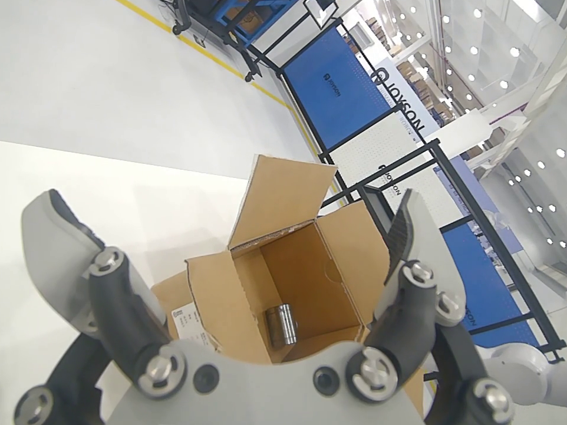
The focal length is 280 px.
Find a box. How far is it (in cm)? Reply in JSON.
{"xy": [326, 267], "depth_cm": 58.2}
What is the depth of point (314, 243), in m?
0.60
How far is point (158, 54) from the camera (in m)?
2.00
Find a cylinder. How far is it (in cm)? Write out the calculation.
Position in the image: (282, 325)
Opposite edges: (276, 306), (286, 345)
Size in pixels = √((286 - 276)² + (345 - 306)²) = 40 px
Real size ≈ 7.4 cm
Depth = focal length × real size / size in pixels = 280 × 7.4 / 40 = 51.8 cm
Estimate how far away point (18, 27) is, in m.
1.23
